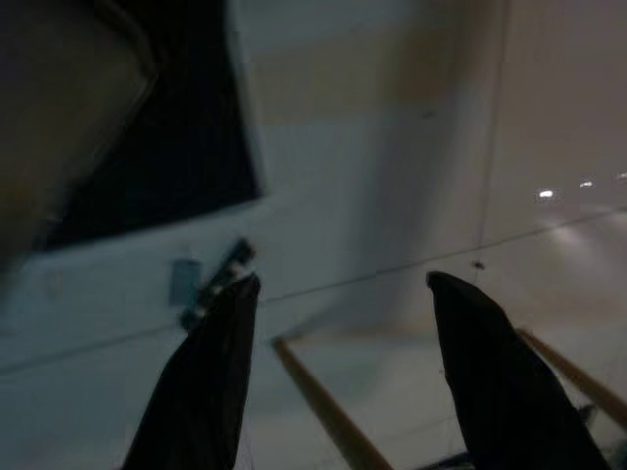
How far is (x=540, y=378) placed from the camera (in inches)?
2.89

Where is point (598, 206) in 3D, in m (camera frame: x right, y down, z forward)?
(0.654, -0.056, 0.909)

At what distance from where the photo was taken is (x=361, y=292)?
2.755ft

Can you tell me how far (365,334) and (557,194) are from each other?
1.709ft

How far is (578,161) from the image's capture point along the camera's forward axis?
0.84 m

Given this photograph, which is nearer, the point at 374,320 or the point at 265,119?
the point at 265,119

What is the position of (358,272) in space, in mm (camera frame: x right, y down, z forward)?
(91, 87, 821)

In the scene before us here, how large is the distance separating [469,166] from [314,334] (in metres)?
0.47

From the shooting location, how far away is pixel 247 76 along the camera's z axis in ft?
1.87

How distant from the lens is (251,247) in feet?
2.36

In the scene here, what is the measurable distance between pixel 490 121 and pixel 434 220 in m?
0.22

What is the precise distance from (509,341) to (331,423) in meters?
0.61

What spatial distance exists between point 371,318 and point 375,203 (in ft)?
0.86

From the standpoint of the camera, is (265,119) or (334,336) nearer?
(265,119)

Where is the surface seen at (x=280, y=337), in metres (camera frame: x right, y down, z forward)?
(-0.070, 0.224, 0.833)

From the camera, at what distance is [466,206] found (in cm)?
82.1

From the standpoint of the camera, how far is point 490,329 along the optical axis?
8.3 centimetres

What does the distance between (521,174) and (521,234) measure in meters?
0.14

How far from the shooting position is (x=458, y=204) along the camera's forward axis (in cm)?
81.6

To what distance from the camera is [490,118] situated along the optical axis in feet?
2.52
